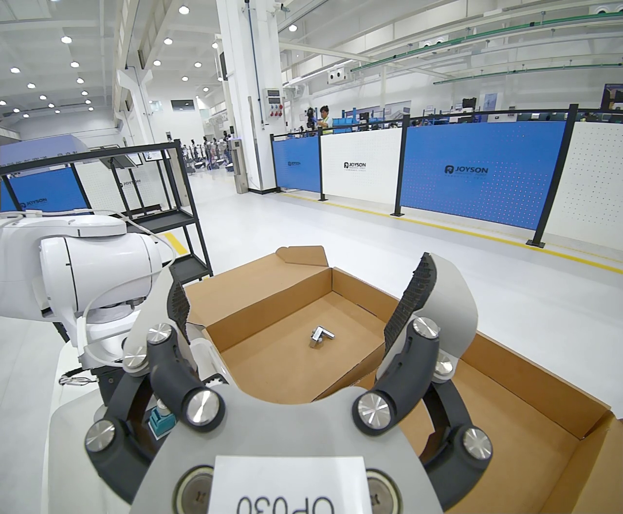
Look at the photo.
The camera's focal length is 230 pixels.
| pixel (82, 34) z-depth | 3654 mm |
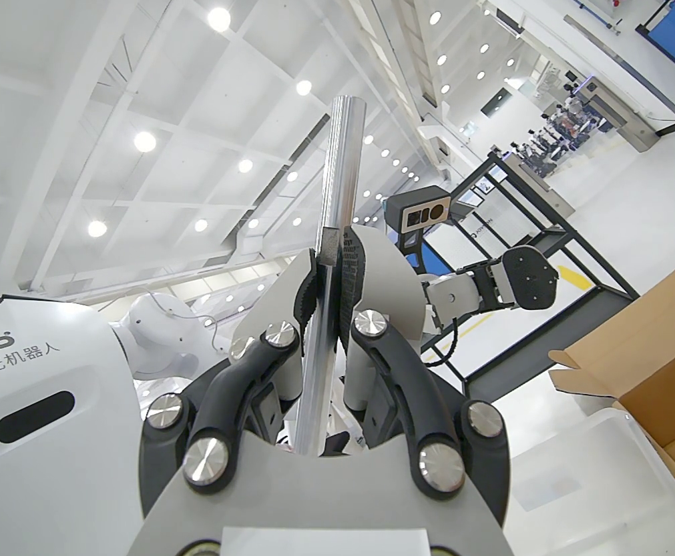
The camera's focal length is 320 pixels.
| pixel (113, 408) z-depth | 349 mm |
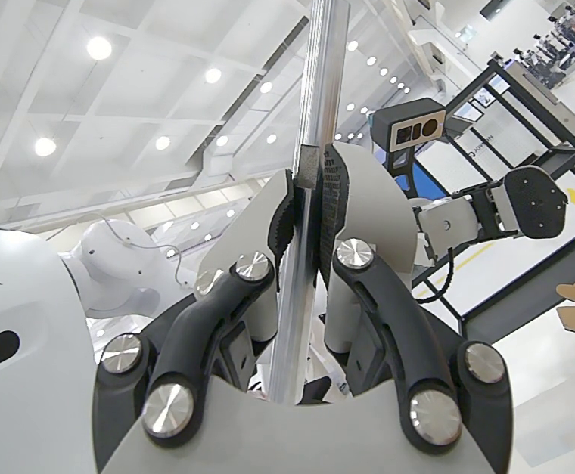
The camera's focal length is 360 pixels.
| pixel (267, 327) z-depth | 98 mm |
